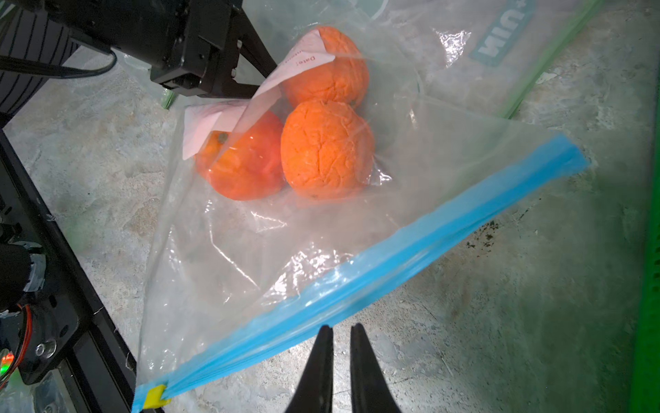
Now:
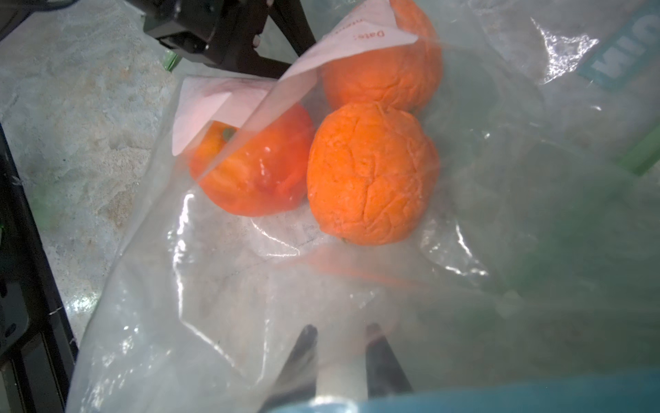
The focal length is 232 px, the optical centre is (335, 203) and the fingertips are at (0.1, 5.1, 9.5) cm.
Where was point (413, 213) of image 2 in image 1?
[352, 165]
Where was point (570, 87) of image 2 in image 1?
[467, 68]
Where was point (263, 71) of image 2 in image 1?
[241, 93]
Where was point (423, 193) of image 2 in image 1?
[357, 150]
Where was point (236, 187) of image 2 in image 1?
[233, 172]
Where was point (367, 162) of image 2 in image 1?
[315, 135]
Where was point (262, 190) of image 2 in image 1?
[251, 173]
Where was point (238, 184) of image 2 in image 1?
[235, 169]
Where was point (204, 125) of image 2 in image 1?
[207, 135]
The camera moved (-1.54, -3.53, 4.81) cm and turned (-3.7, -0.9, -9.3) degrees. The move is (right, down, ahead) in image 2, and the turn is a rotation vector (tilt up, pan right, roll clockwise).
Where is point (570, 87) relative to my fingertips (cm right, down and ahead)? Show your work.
In image 1: (467, 68)
Lens distortion: small
Without the rotation = (467, 68) rotated by (3.7, 0.9, 9.3) degrees = (499, 71)
Parallax in x = 499 - 570 = -71 px
Pixels from centre = 499 - 335 = 164 px
Depth = (focal length * move right - pixels from centre * move ahead) / parallax = (232 * (-1.54) - 164 * 4.81) / (-71) = (-357.28 - 788.84) / (-71) = -1146.12 / (-71) = 16.1 cm
Right of the camera ≈ 16.3 cm
Down from the camera ≈ -7.6 cm
From the fingertips = (right, down, depth) - fingertips = (16.3, -7.6, 16.1) - (0.1, 5.1, 9.5) = (16.2, -12.7, 6.6) cm
Would the fingertips close on that exact spot? no
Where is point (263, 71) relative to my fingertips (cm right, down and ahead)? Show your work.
In image 1: (241, 93)
Lens distortion: small, but non-square pixels can throw off triangulation
Depth by eye ≈ 13.4 cm
Right of the camera ≈ -4.2 cm
Down from the camera ≈ -7.1 cm
From the fingertips = (right, down, depth) - fingertips = (-4.2, -7.1, 13.4) - (0.1, 5.1, 9.5) = (-4.3, -12.2, 3.9) cm
Would the fingertips close on that exact spot? no
